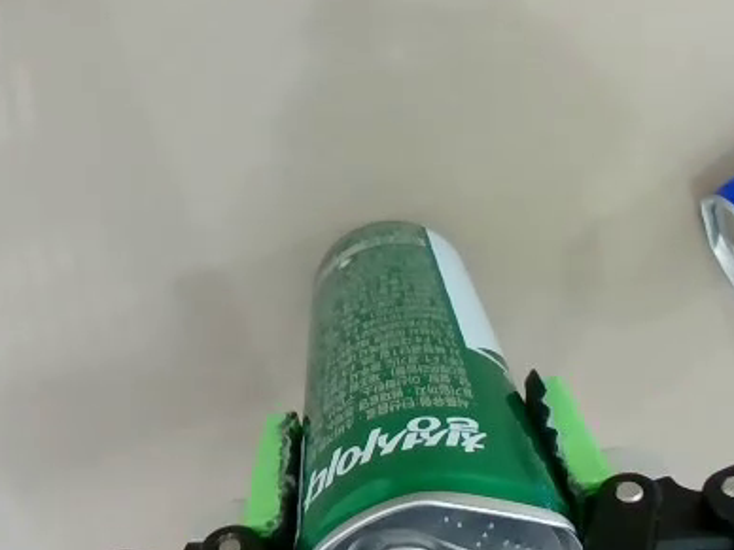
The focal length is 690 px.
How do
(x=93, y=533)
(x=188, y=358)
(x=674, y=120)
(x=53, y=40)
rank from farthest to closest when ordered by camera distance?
(x=93, y=533) > (x=188, y=358) > (x=674, y=120) > (x=53, y=40)

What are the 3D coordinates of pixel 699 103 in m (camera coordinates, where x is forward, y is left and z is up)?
(0.213, -0.115, 0.059)

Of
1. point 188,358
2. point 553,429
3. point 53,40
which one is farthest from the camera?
point 188,358

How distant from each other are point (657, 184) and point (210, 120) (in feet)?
0.503

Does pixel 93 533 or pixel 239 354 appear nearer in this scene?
pixel 239 354

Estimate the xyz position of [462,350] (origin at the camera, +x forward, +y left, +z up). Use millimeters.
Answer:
(143, -20, -16)

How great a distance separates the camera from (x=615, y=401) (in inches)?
10.26

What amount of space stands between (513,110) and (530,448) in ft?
0.419

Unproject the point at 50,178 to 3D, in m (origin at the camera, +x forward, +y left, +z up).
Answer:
(0.214, 0.107, 0.032)

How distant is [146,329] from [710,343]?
21.8cm

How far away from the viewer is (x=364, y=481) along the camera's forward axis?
0.107m

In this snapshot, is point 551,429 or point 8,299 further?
point 8,299

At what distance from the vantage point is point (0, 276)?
0.227 meters

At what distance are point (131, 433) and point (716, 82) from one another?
10.02 inches

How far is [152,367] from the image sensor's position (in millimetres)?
244

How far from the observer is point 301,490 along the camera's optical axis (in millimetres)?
124

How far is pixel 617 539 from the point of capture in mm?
90

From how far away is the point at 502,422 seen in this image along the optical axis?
0.400 feet

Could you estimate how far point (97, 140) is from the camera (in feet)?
0.687

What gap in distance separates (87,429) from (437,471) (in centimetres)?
19.6

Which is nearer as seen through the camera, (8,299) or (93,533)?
(8,299)

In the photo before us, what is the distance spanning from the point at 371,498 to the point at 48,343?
7.16 inches

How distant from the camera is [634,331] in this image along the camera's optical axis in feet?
0.814
